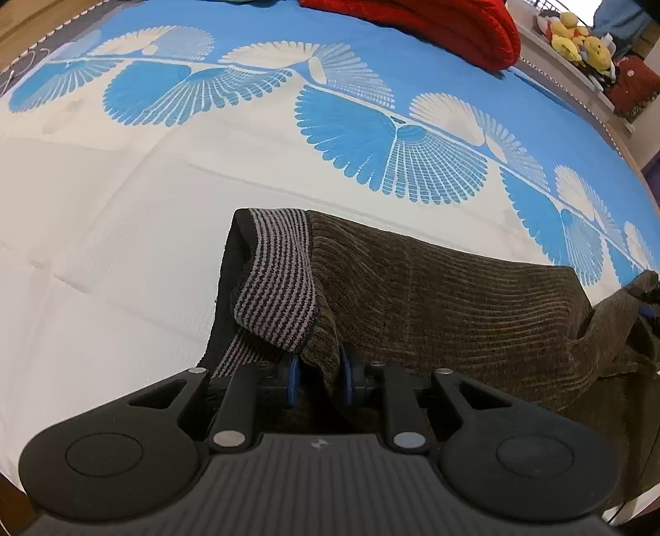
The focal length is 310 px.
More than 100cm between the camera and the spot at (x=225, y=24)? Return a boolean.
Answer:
False
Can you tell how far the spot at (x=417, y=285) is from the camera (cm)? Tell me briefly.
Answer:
The spot at (x=417, y=285) is at a depth of 17.9cm.
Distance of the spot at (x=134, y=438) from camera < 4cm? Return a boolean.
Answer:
False
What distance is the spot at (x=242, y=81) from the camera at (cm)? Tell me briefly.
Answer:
The spot at (x=242, y=81) lies at roughly 32.7cm from the camera.
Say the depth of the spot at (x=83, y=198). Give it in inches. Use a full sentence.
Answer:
The camera sees the spot at (x=83, y=198) at a depth of 8.5in.
